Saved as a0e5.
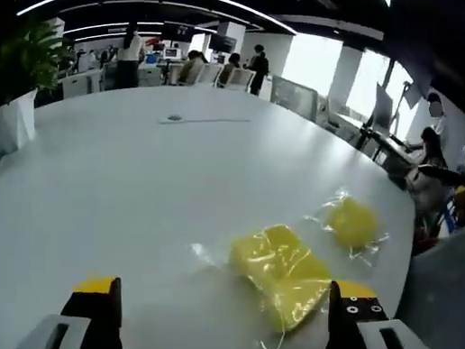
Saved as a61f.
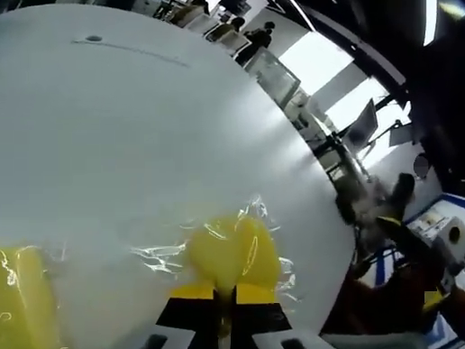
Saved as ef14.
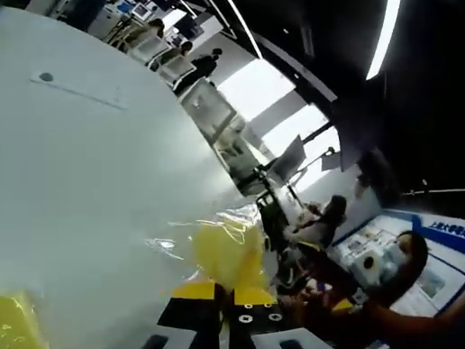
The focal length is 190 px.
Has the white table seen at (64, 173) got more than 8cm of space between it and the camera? yes
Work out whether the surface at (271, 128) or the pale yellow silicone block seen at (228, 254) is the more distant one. surface at (271, 128)
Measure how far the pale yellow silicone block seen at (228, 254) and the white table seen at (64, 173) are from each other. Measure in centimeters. 23.1
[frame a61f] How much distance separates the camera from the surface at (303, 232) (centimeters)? 28.8
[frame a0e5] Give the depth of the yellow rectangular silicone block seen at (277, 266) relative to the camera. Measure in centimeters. 13.9
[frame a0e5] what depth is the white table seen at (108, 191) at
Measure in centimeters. 20.6
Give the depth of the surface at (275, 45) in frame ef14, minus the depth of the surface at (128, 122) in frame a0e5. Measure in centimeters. 302.3
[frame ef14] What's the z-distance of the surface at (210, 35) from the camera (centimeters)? 443.6
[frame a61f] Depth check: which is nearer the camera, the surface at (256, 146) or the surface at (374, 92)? surface at (256, 146)
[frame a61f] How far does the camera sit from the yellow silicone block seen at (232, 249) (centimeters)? 10.6
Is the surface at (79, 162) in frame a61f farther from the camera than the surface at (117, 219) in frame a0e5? no
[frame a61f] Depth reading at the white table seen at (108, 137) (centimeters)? 15.0
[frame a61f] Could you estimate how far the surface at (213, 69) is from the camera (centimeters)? 46.7
